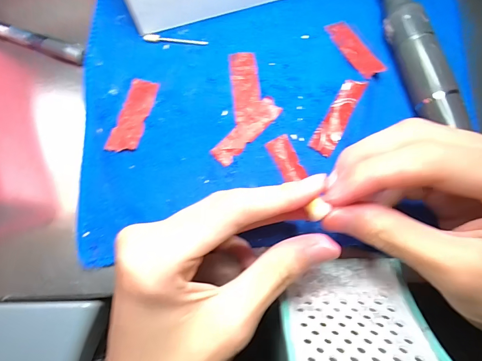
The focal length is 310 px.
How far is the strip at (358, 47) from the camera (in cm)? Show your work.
Opposite edges: (331, 24), (376, 74)
Physical size ~ 5.0 cm
Size in the image = sqrt((376 - 331)**2 + (74 - 24)**2) = 67 px
Depth = focal length * physical size / size in the image = 310 * 5.0 / 67 = 23.1 cm
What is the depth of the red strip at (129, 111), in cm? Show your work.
Opposite edges: (147, 81), (117, 152)
Physical size ~ 5.6 cm
Size in the image = sqrt((147 - 117)**2 + (152 - 81)**2) = 77 px
Depth = focal length * physical size / size in the image = 310 * 5.6 / 77 = 22.5 cm
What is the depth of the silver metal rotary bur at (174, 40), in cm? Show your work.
Opposite edges: (142, 37), (208, 42)
Physical size ~ 5.1 cm
Size in the image = sqrt((208 - 142)**2 + (42 - 37)**2) = 66 px
Depth = focal length * physical size / size in the image = 310 * 5.1 / 66 = 24.0 cm
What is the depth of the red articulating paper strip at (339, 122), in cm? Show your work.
Opposite edges: (359, 81), (318, 152)
Physical size ~ 5.8 cm
Size in the image = sqrt((359 - 318)**2 + (152 - 81)**2) = 82 px
Depth = focal length * physical size / size in the image = 310 * 5.8 / 82 = 21.9 cm
